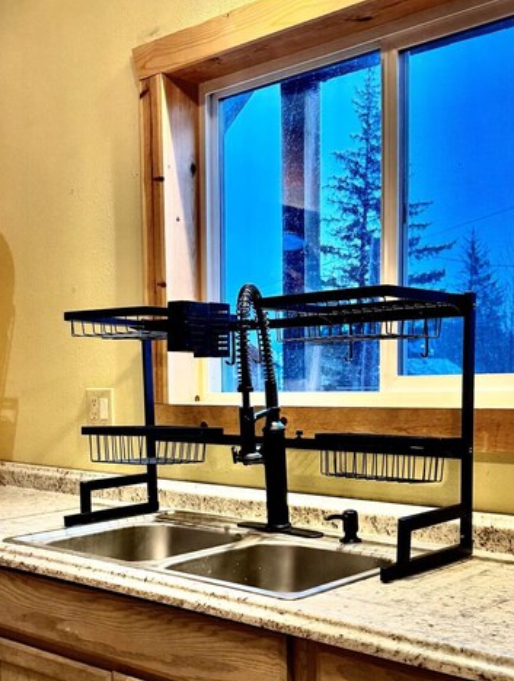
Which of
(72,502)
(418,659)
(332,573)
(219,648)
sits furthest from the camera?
(72,502)

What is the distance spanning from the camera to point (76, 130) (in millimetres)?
2617

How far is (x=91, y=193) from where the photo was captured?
8.41ft

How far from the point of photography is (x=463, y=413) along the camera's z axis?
163 centimetres

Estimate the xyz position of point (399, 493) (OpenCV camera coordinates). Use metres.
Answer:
(0.31, 0.33, 1.93)

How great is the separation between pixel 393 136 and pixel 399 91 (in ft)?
0.32

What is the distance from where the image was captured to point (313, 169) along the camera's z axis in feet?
7.39

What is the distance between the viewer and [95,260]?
2543 millimetres

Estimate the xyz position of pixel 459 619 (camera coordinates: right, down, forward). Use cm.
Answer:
(28, 38, 123)

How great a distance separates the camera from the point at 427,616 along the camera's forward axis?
124cm

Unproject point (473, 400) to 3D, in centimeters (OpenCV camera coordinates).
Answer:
(40, 11, 168)

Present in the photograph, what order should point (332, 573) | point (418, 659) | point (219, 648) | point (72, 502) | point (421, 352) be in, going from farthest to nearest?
1. point (72, 502)
2. point (421, 352)
3. point (332, 573)
4. point (219, 648)
5. point (418, 659)

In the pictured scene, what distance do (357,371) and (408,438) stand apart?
53cm

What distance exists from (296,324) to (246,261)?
1.92ft

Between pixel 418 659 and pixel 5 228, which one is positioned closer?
pixel 418 659

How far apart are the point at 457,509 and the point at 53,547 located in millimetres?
804

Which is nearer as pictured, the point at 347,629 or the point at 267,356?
the point at 347,629

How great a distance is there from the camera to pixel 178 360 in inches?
92.6

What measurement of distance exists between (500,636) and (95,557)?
80cm

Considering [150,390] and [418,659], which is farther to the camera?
[150,390]

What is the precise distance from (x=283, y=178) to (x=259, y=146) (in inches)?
5.0

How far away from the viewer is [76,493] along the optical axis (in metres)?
2.50

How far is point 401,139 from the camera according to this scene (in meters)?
2.08
